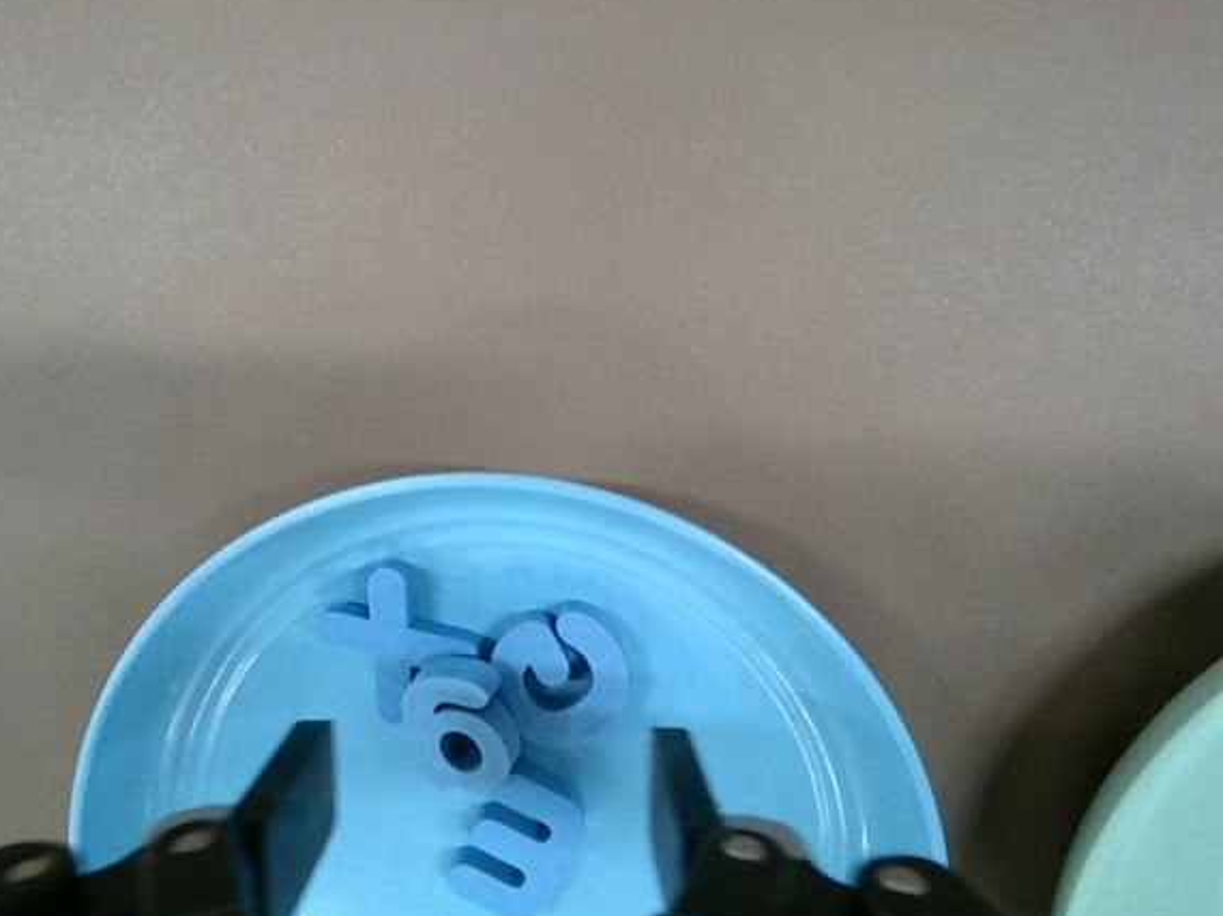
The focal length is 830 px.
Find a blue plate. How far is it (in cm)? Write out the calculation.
Pixel: (801, 739)
Endpoints: (91, 727), (904, 727)
Apparent size = 904 - 91 = 813 px
Actual size ~ 17.3 cm
Distance = focal length * actual size / apparent size = 830 * 17.3 / 813 = 17.7 cm
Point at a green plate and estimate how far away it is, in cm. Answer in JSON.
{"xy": [1140, 904], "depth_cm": 18.3}
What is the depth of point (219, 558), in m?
0.175
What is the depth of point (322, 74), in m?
0.183
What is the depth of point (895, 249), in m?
0.177
